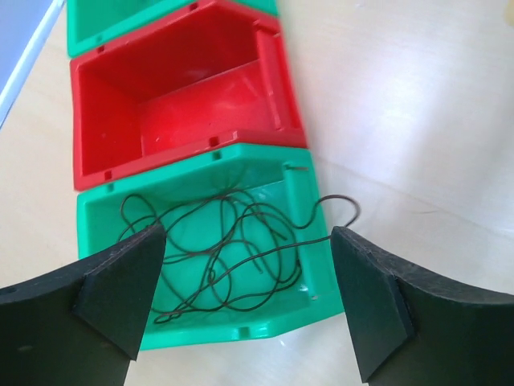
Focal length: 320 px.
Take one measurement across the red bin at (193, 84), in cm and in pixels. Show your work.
True span ≈ 18.0 cm
Edge pixels: (74, 108), (287, 67)
Span in the image = √((287 - 74)² + (108 - 67)²) = 217 px
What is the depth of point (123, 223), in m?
0.26
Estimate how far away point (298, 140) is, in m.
0.24
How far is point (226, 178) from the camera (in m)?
0.24
